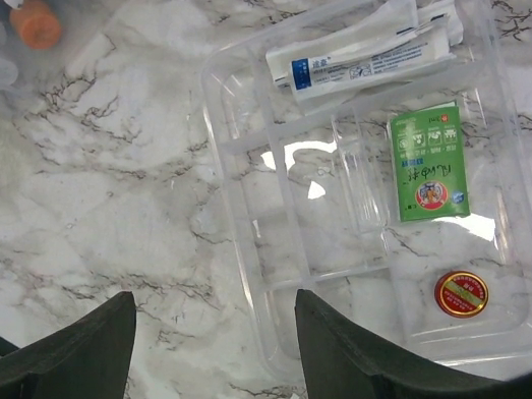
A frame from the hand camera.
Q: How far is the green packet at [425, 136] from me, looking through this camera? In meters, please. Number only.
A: 0.206
